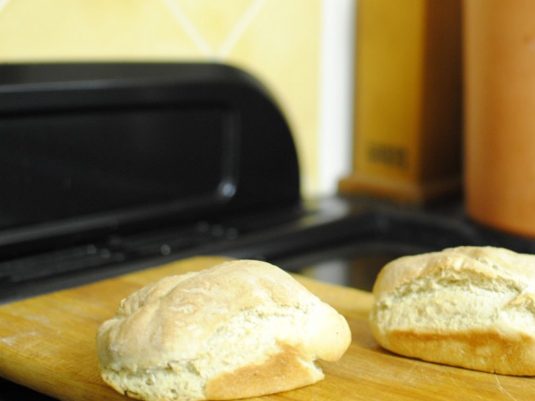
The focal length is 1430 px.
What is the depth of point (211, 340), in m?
0.865
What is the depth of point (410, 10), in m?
1.342
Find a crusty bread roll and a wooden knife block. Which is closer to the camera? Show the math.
Crusty bread roll: at (219, 334), depth ~ 86.9 cm
Wooden knife block: at (407, 94), depth ~ 136.5 cm
Comparison: 86.9 < 136.5
Closer to the camera: crusty bread roll
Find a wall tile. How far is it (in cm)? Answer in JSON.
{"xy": [83, 8], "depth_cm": 116.3}
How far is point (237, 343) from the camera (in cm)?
87.2
